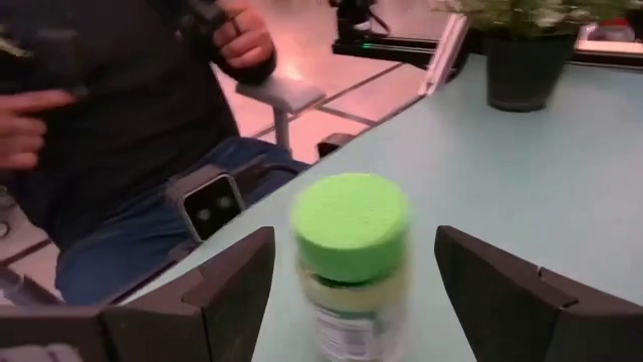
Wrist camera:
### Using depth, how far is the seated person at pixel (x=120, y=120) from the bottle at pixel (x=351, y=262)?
44.1 centimeters

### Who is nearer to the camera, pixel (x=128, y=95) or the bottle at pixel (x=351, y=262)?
The bottle at pixel (x=351, y=262)

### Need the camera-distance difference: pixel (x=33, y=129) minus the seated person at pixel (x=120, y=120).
-8.0 centimeters

